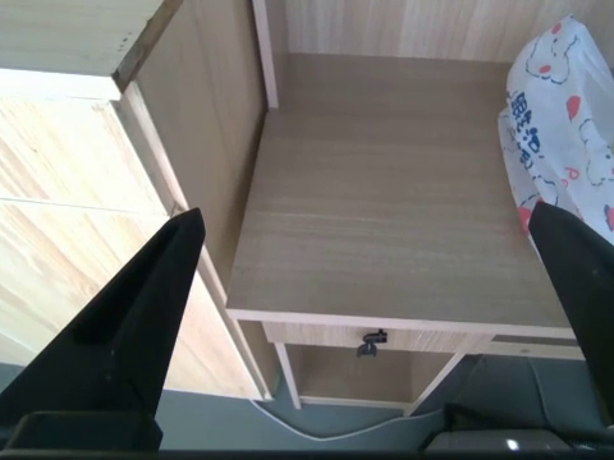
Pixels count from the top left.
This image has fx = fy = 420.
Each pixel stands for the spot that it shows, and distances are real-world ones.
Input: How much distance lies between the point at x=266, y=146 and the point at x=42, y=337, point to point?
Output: 530mm
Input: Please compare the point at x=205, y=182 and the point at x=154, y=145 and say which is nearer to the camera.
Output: the point at x=154, y=145
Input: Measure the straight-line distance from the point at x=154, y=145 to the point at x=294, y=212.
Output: 216mm
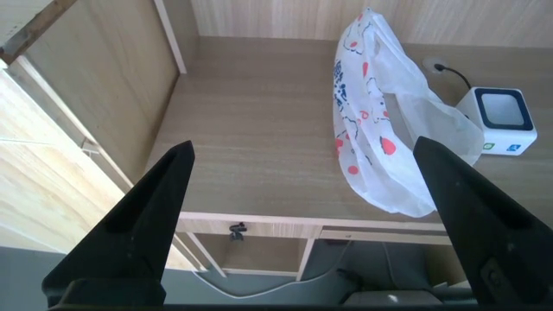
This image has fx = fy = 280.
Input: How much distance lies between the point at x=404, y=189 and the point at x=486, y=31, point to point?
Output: 506mm
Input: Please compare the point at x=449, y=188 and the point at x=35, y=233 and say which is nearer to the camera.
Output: the point at x=449, y=188
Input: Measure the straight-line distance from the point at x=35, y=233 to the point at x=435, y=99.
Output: 1008mm
